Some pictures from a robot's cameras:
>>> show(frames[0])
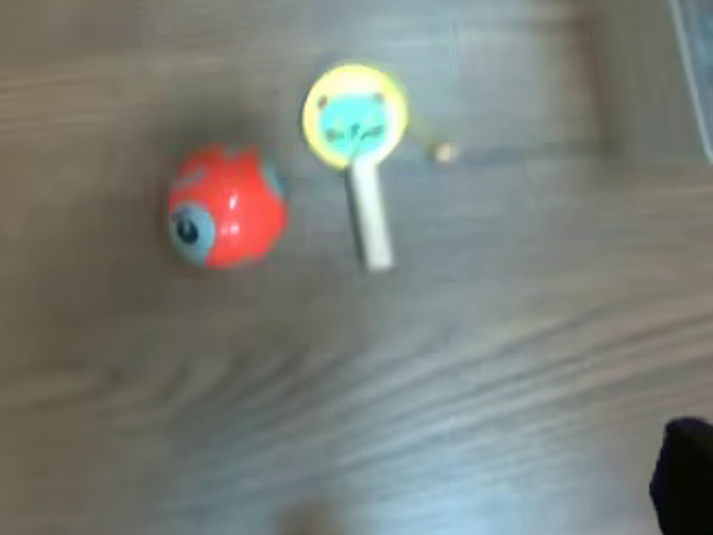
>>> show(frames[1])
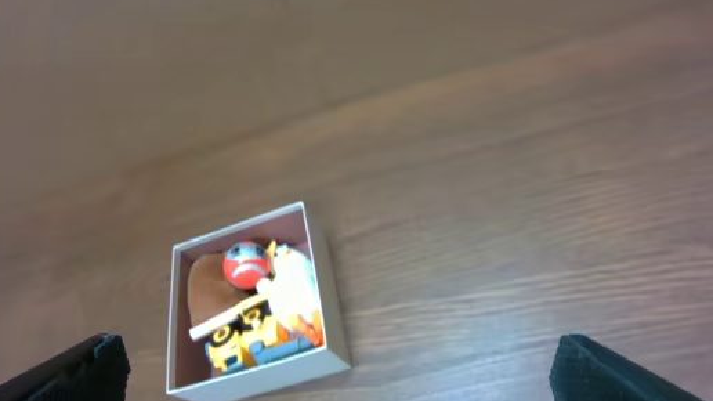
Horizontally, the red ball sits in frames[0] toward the left.
